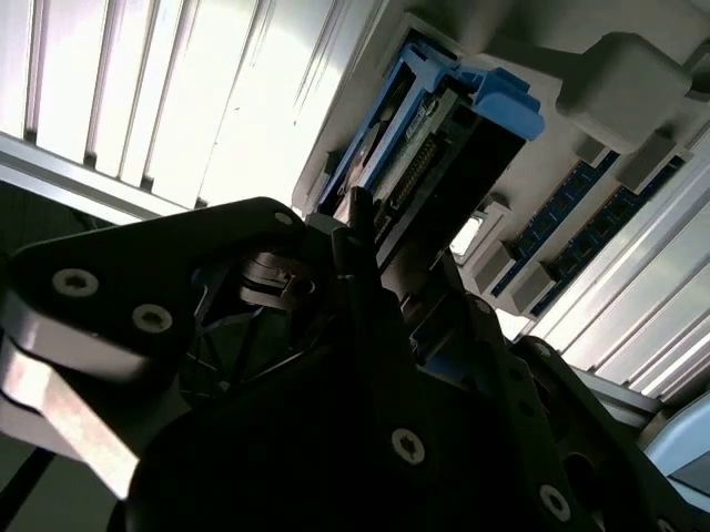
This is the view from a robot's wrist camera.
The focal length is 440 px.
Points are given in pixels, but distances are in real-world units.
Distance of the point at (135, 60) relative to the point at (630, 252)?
367 millimetres

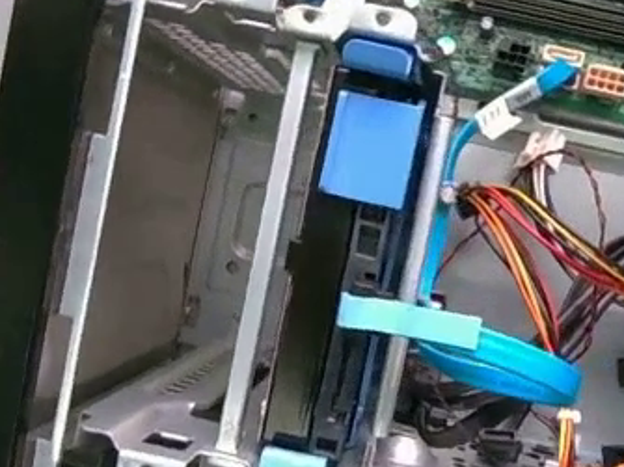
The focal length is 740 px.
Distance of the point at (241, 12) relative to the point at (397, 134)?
52 millimetres

